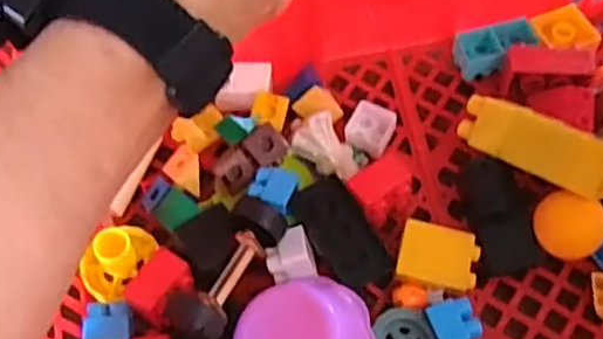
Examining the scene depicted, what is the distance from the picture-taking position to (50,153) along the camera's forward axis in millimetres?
206

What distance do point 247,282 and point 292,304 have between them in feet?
0.147

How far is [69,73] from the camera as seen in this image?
0.209m

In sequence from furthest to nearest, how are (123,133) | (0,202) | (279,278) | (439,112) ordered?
(439,112)
(279,278)
(123,133)
(0,202)

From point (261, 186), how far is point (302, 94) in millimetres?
73

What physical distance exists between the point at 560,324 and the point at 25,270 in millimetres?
289

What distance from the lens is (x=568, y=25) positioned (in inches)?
17.66

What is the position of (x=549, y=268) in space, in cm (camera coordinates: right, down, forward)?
(13.7, 5.5, 40.0)

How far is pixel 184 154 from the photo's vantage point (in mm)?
408

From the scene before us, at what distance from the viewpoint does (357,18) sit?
44.5cm

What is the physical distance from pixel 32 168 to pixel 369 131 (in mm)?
259

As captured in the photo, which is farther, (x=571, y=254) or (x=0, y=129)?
(x=571, y=254)

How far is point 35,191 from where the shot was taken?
7.93 inches

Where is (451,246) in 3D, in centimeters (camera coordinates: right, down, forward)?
(8.1, 4.1, 38.9)

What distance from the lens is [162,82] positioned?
228 millimetres

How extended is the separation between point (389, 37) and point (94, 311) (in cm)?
24.4

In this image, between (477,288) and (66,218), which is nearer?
(66,218)

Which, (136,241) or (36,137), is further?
(136,241)

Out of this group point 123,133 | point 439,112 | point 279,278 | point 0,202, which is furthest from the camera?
point 439,112

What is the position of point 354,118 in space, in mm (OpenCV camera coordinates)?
(31, -30, 435)

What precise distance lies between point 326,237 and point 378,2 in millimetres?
148

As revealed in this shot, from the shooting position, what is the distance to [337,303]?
0.359 meters

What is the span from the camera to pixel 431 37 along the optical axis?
0.465 meters
